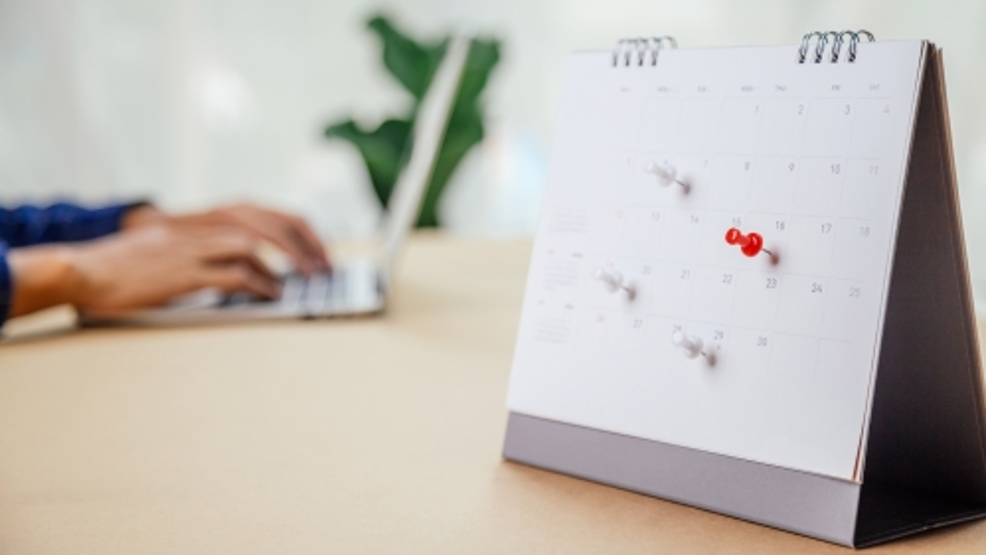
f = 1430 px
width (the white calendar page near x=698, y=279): 17.2 cm
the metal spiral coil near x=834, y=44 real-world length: 3.6 cm
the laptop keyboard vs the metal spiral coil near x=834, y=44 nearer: the metal spiral coil
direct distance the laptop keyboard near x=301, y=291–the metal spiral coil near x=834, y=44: 57.9 cm
